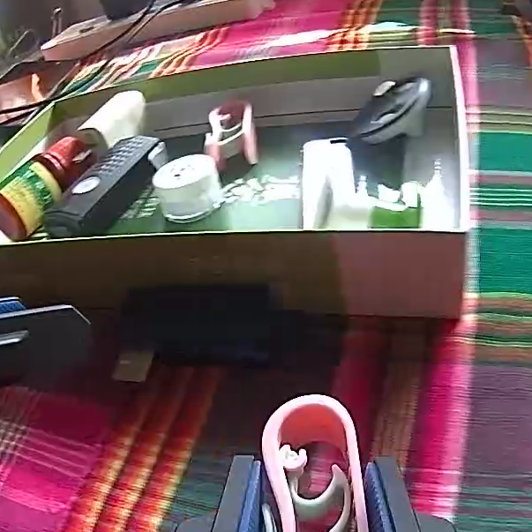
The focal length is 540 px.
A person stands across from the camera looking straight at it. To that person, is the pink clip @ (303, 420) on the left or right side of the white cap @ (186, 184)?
Left
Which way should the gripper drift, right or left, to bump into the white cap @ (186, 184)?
Left
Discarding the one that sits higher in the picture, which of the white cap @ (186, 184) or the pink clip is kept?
The pink clip
